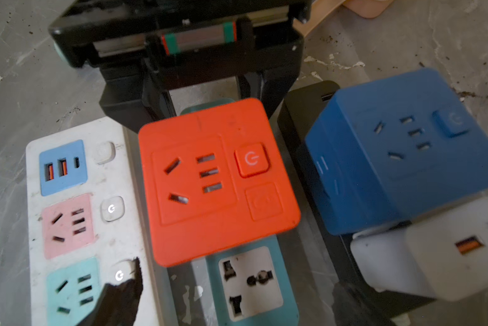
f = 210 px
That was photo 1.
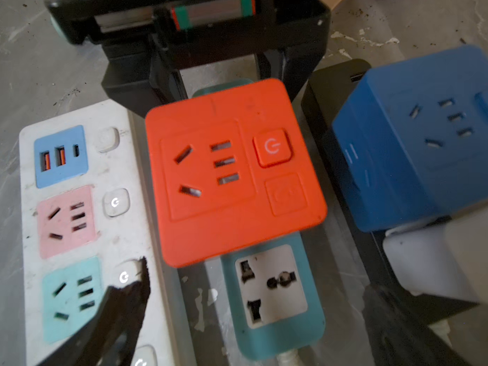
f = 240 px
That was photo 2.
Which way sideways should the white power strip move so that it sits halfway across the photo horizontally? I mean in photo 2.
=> right
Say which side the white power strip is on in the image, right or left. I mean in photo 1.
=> left
